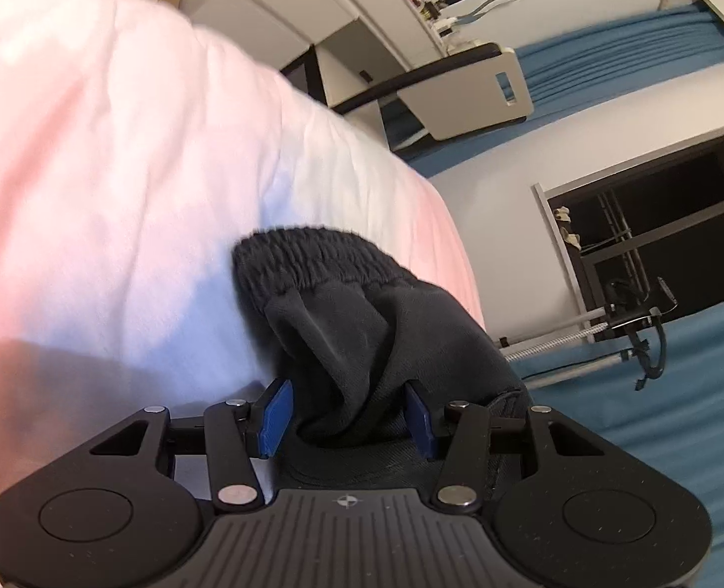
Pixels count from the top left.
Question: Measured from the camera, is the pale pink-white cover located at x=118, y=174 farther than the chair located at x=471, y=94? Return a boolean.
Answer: false

